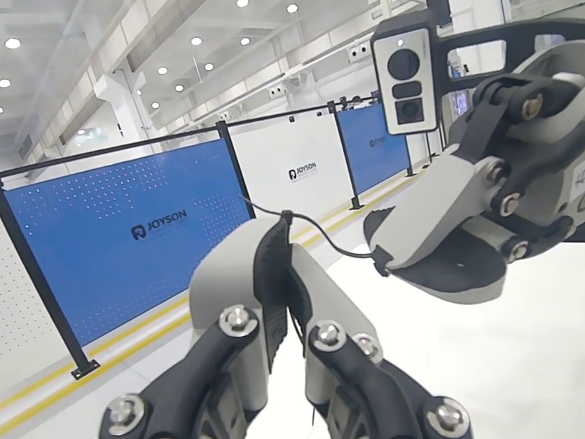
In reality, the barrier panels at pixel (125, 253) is 0.94 metres wide.
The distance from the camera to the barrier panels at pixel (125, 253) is 2.10 metres.
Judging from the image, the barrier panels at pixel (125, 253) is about 1.44 metres long.
